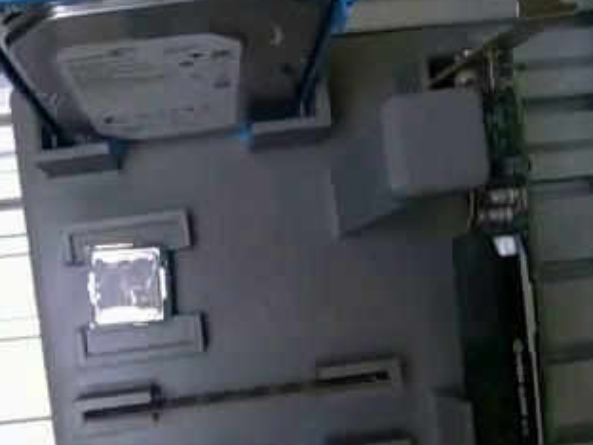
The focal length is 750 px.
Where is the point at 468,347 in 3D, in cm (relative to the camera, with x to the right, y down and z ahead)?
(7.2, 5.3, 32.4)

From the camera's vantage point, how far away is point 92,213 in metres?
0.341

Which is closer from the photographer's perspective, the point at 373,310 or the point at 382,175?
the point at 382,175

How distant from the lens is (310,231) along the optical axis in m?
0.353

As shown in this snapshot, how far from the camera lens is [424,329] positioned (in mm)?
354

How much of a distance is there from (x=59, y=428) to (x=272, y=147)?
163 mm

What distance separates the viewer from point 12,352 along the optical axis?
1.106 feet

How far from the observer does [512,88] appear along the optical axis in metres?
0.290

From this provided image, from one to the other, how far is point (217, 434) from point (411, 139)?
18.1 cm

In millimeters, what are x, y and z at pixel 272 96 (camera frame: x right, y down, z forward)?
(-10, -50, 308)

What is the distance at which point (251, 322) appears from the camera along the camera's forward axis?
1.134 ft

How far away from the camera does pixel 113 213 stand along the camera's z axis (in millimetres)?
342

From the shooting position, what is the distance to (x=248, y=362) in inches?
13.53

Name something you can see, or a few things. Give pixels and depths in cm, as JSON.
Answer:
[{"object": "hard drive", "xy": [162, 50], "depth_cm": 24.1}, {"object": "ram", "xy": [238, 392], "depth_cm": 34.0}, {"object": "upright card", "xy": [495, 345], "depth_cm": 29.5}, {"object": "small silver processor chip", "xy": [130, 284], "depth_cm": 33.0}, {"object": "grey tray", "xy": [267, 288], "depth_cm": 34.8}]

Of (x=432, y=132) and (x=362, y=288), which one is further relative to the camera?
(x=362, y=288)

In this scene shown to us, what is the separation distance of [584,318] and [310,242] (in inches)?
5.42

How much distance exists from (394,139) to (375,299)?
0.145 m

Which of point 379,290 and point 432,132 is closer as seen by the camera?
point 432,132
